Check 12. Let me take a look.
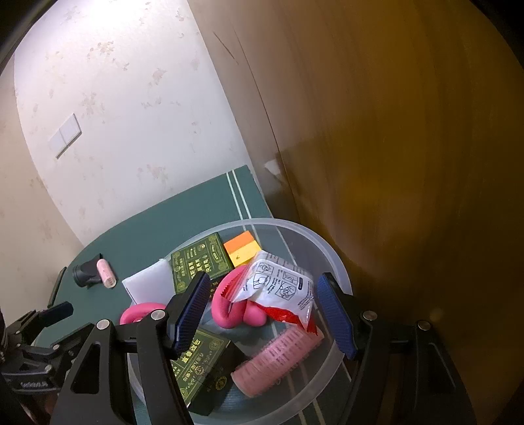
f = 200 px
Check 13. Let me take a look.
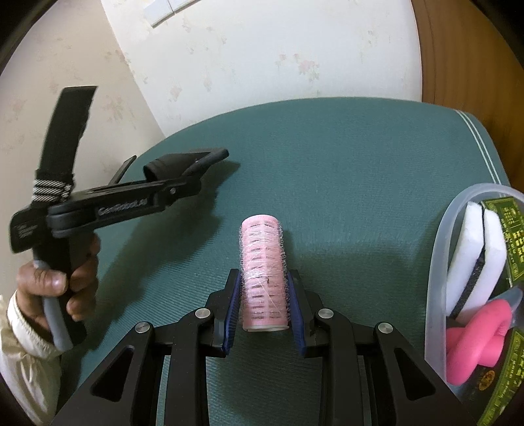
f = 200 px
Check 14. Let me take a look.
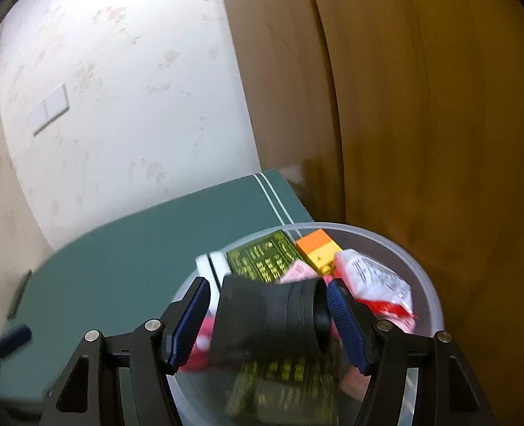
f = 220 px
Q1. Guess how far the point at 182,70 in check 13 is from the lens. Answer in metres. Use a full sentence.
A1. The point at 182,70 in check 13 is at a depth of 0.415 metres.

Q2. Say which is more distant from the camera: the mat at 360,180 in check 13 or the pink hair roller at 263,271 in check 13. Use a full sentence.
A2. Of the mat at 360,180 in check 13 and the pink hair roller at 263,271 in check 13, the one with the larger depth is the mat.

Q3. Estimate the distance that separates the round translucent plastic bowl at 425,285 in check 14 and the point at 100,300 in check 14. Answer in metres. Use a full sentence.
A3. The direct distance between the round translucent plastic bowl at 425,285 in check 14 and the point at 100,300 in check 14 works out to 0.383 metres.

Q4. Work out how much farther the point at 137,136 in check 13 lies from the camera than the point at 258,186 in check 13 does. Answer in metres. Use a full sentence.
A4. Along the optical axis, the point at 137,136 in check 13 is offset behind the point at 258,186 in check 13 by 0.305 metres.

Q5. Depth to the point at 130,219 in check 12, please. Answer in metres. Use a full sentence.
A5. The camera's distance to the point at 130,219 in check 12 comes out to 0.379 metres.

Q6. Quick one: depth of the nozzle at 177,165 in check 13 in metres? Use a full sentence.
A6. The nozzle at 177,165 in check 13 lies at roughly 0.185 metres from the camera.

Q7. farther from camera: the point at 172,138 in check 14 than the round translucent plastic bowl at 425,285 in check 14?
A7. yes

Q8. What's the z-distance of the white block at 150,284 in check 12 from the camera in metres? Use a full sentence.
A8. In camera coordinates, the white block at 150,284 in check 12 has a depth of 0.180 metres.

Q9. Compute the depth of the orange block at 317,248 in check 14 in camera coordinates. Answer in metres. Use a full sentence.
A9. The estimated depth of the orange block at 317,248 in check 14 from the camera is 0.198 metres.

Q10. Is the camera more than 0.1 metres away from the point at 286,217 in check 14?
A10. yes

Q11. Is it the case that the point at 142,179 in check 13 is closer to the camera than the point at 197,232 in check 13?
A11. no

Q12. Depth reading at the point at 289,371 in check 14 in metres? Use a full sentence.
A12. Relative to the camera, the point at 289,371 in check 14 sits at a depth of 0.105 metres.

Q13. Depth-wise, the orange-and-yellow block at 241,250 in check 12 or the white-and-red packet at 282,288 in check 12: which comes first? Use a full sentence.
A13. Of the orange-and-yellow block at 241,250 in check 12 and the white-and-red packet at 282,288 in check 12, the lower depth value goes to the white-and-red packet.

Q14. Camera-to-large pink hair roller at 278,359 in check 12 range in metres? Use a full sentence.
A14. The distance between the lens and the large pink hair roller at 278,359 in check 12 is 0.110 metres.

